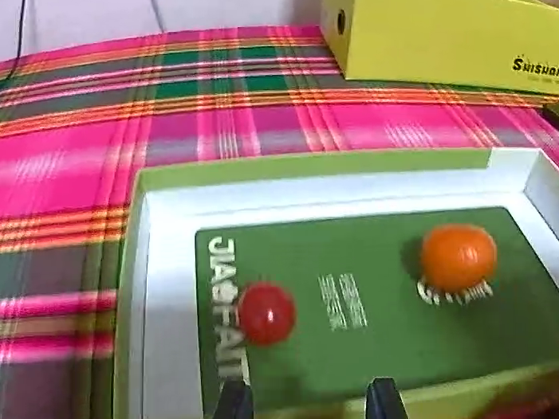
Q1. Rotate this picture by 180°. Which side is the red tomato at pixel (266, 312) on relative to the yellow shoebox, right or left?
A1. right

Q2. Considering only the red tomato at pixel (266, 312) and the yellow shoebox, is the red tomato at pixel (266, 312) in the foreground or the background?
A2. the foreground

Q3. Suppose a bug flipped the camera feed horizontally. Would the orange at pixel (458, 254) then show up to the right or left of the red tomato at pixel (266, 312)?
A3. left

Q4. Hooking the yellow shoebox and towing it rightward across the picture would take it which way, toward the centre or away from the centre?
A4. away from the centre

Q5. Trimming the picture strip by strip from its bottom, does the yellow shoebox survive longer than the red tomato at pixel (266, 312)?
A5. yes

